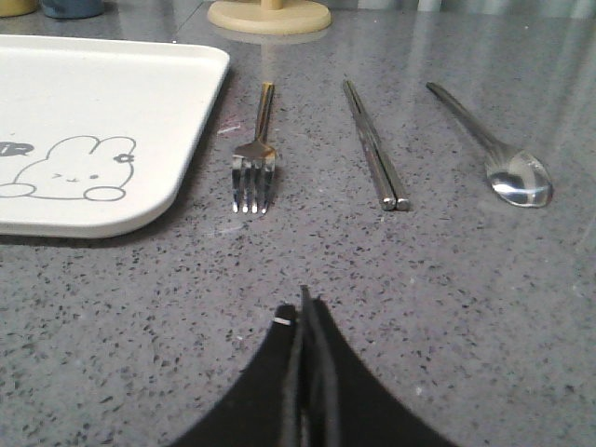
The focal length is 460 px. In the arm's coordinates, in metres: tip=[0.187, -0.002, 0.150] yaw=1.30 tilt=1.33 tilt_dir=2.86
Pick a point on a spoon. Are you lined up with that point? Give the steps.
Spoon: at (503, 158)
Going straight down, the gripper lands at: (307, 434)
Offset right in the picture ~ 0.124 m
Offset up in the picture ~ 0.171 m
Picture right, in the arm's axes = (cos(yaw), sin(yaw)) = (cos(1.30), sin(1.30)) = (0.267, 0.964)
Picture up, in the arm's axes = (-sin(yaw), cos(yaw)) = (-0.964, 0.267)
Move = offset right * picture right + offset up * picture up = 0.124 * (0.267, 0.964) + 0.171 * (-0.964, 0.267) = (-0.132, 0.165) m
Target = tip + move = (0.187, -0.002) + (-0.132, 0.165) = (0.055, 0.163) m
Distance to move = sqrt((-0.132)**2 + 0.165**2) = 0.211 m
Lined up (within 0.02 m)? 0.211 >= 0.02, so no
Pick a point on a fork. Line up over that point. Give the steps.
Fork: at (253, 158)
Going straight down, the gripper lands at: (307, 434)
Offset right in the picture ~ -0.024 m
Offset up in the picture ~ 0.135 m
Picture right, in the arm's axes = (cos(yaw), sin(yaw)) = (cos(1.30), sin(1.30)) = (0.267, 0.964)
Picture up, in the arm's axes = (-sin(yaw), cos(yaw)) = (-0.964, 0.267)
Move = offset right * picture right + offset up * picture up = -0.024 * (0.267, 0.964) + 0.135 * (-0.964, 0.267) = (-0.137, 0.013) m
Target = tip + move = (0.187, -0.002) + (-0.137, 0.013) = (0.050, 0.011) m
Distance to move = sqrt((-0.137)**2 + 0.013**2) = 0.138 m
Lined up before the move (within 0.02 m)? 0.138 >= 0.02, so no
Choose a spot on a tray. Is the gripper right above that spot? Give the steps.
Tray: at (94, 130)
Going straight down, the gripper lands at: (307, 434)
Offset right in the picture ~ -0.131 m
Offset up in the picture ~ 0.196 m
Picture right, in the arm's axes = (cos(yaw), sin(yaw)) = (cos(1.30), sin(1.30)) = (0.267, 0.964)
Picture up, in the arm's axes = (-sin(yaw), cos(yaw)) = (-0.964, 0.267)
Move = offset right * picture right + offset up * picture up = -0.131 * (0.267, 0.964) + 0.196 * (-0.964, 0.267) = (-0.224, -0.074) m
Target = tip + move = (0.187, -0.002) + (-0.224, -0.074) = (-0.037, -0.076) m
Distance to move = sqrt((-0.224)**2 + (-0.074)**2) = 0.236 m
Lined up (within 0.02 m)? 0.236 >= 0.02, so no
